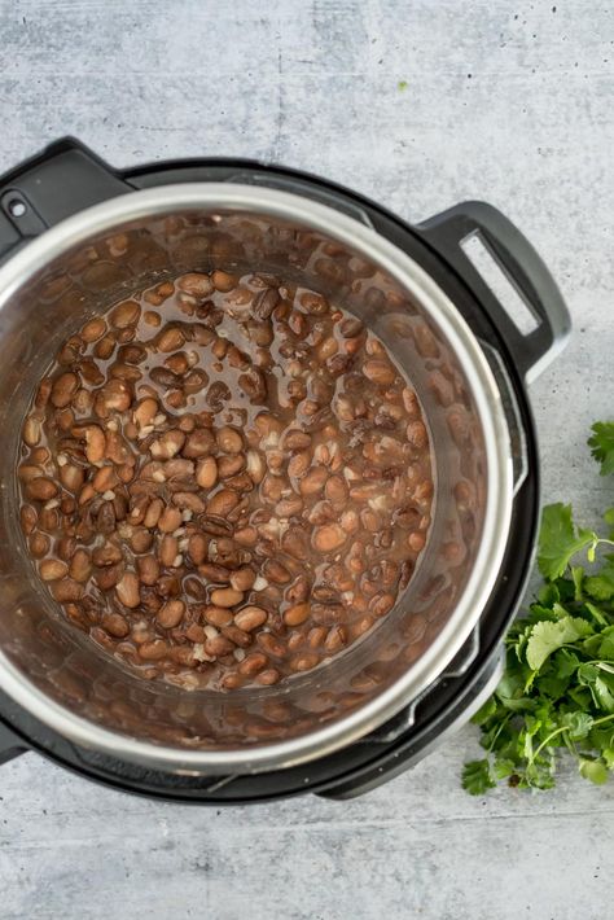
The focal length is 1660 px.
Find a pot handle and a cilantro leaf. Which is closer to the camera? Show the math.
Pot handle: pixel (514, 272), depth ≈ 72.3 cm
Cilantro leaf: pixel (558, 540), depth ≈ 80.3 cm
Comparison: 72.3 < 80.3
Closer: pot handle
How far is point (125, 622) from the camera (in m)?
0.775
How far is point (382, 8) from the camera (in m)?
0.835
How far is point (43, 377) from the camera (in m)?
0.774
